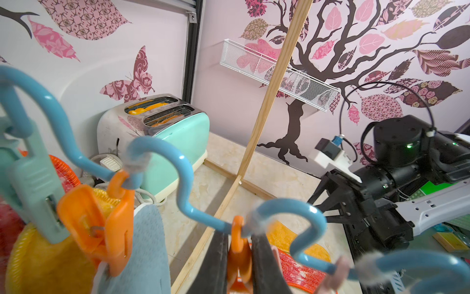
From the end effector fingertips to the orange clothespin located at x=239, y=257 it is 1.9 centimeters.
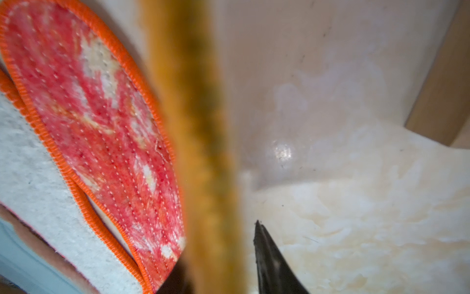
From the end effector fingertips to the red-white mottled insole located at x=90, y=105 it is 10.2 centimeters.
